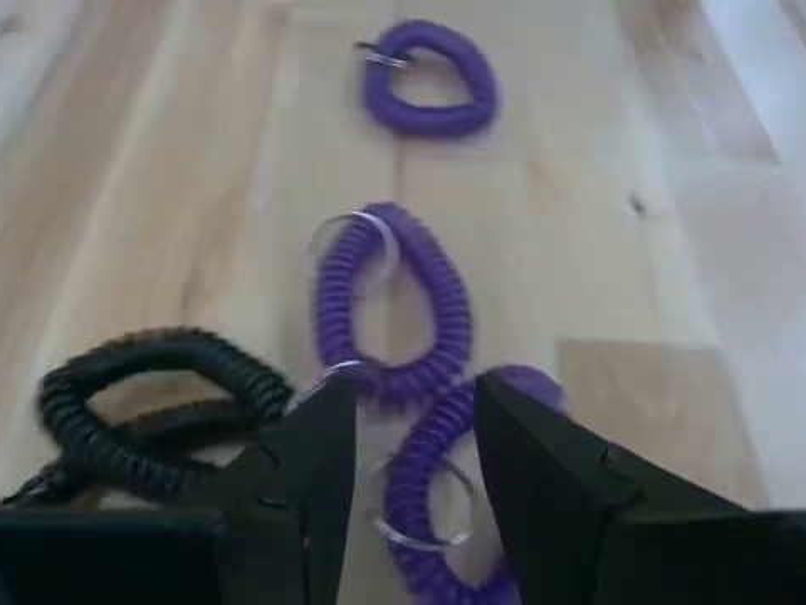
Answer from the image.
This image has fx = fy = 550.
I need the black coil at the purple spring keychain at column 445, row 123. Do I move it left or right in the picture?
right
To get the purple spring keychain onto the black coil, is the required image direction down or up?
down
Camera-relative depth: does the black coil move closer or farther to get to the purple spring keychain?
farther
